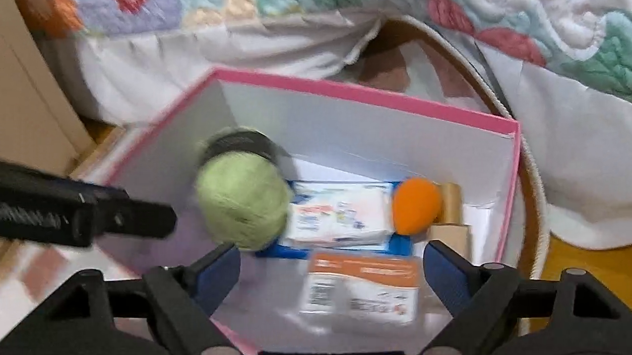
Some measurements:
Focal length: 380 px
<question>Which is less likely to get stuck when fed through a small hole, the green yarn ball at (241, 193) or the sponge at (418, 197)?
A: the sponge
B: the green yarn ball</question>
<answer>A</answer>
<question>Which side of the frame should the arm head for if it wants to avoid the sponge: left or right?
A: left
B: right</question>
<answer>A</answer>
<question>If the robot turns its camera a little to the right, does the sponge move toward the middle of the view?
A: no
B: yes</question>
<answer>B</answer>
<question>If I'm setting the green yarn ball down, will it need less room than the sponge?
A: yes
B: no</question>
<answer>B</answer>
